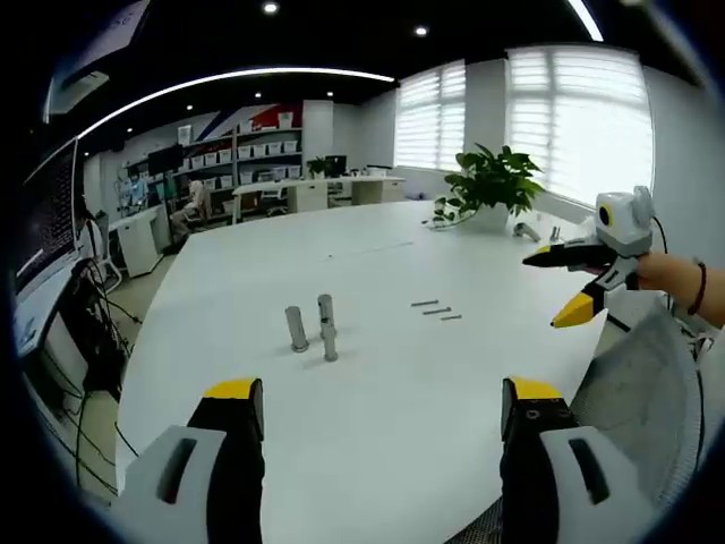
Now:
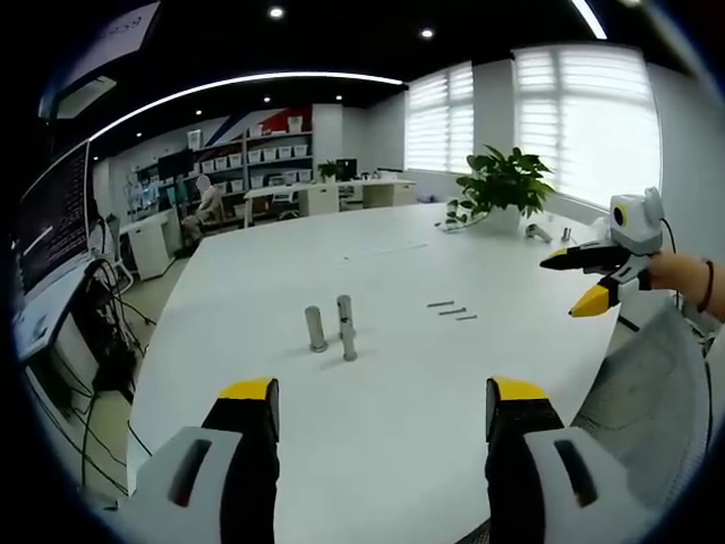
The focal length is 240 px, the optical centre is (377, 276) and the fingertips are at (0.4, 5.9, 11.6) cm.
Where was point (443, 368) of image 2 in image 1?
[427, 369]
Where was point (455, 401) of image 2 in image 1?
[441, 403]
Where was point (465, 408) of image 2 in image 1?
[451, 410]
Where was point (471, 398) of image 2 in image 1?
[457, 400]
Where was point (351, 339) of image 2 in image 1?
[332, 339]
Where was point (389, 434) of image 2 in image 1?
[372, 436]
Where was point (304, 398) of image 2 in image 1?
[286, 398]
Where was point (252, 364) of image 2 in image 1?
[235, 363]
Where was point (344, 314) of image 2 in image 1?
[325, 314]
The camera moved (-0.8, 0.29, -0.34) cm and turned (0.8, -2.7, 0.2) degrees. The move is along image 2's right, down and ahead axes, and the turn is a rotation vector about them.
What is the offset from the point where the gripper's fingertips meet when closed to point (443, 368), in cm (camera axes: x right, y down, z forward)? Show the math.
Same point in image 1: (427, 369)
Lens distortion: small
Corrected for the turn = (427, 369) rotated by (-0.8, 2.7, -0.2) degrees = (440, 374)
Shift in y = 374 - 368 = 6 px, too small to triangulate
Depth ≈ 28.6 cm
Right of the camera ≈ 8.5 cm
Down from the camera ≈ 12.0 cm
Offset = (right, down, depth) - fingertips = (8.5, 12.0, 28.6) - (0.4, 5.9, 11.6) = (8.1, 6.1, 17.0) cm
Between the fingers? no
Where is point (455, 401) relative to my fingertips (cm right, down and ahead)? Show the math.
Same point in image 1: (441, 403)
Lens distortion: too large to triangulate
Depth ≈ 23.7 cm
Right of the camera ≈ 8.9 cm
Down from the camera ≈ 14.4 cm
Offset = (right, down, depth) - fingertips = (8.9, 14.4, 23.7) - (0.4, 5.9, 11.6) = (8.5, 8.5, 12.1) cm
Between the fingers? no
